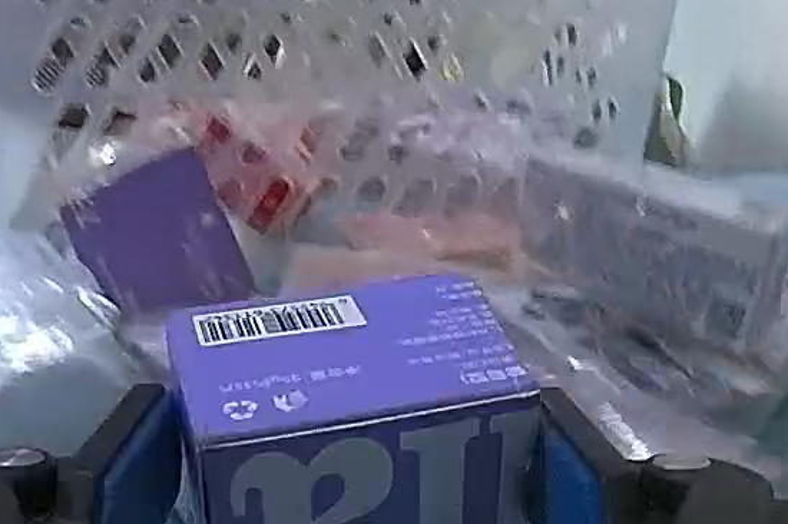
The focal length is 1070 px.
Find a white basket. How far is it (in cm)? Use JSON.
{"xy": [95, 9], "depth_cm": 30.9}
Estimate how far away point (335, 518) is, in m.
0.13
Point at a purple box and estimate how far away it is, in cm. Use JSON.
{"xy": [357, 428], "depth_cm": 12.9}
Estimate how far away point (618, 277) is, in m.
0.25
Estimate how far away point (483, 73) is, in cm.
34.6
